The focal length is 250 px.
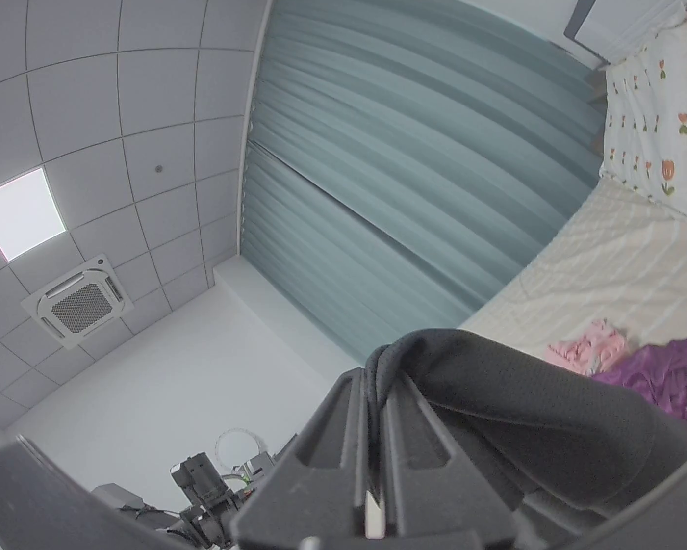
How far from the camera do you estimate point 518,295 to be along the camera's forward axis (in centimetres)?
97.5

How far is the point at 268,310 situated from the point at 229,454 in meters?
1.704

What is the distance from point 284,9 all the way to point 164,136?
1.389 meters

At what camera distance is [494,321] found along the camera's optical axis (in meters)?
1.060

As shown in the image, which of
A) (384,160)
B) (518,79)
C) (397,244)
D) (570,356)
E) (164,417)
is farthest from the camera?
(164,417)

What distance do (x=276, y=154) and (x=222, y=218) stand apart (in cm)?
114.5

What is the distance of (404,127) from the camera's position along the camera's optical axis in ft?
4.486

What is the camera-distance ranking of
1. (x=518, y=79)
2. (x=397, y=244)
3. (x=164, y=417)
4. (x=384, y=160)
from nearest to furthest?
(x=518, y=79) < (x=384, y=160) < (x=397, y=244) < (x=164, y=417)

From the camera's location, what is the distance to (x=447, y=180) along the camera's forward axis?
1386mm

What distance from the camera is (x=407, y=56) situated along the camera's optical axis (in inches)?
43.97

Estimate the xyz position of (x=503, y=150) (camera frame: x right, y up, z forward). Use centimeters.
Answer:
(86.5, 65.4, 110.6)

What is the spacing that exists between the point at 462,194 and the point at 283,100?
63.59 inches

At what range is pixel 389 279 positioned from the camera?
2093 mm

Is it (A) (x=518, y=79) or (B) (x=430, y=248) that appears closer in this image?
(A) (x=518, y=79)

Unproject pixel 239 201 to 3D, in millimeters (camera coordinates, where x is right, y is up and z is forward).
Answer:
(-1257, 844, 2846)

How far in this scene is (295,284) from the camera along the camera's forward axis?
118.74 inches

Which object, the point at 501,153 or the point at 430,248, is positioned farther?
the point at 430,248

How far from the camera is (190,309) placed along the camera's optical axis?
322.7 cm

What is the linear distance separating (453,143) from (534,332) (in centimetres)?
110.1

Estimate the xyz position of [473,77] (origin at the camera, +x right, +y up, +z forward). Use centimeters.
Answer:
(68.4, 103.3, 99.5)

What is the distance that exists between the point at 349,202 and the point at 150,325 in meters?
3.038

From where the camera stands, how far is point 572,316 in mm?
537

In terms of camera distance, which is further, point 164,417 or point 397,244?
point 164,417
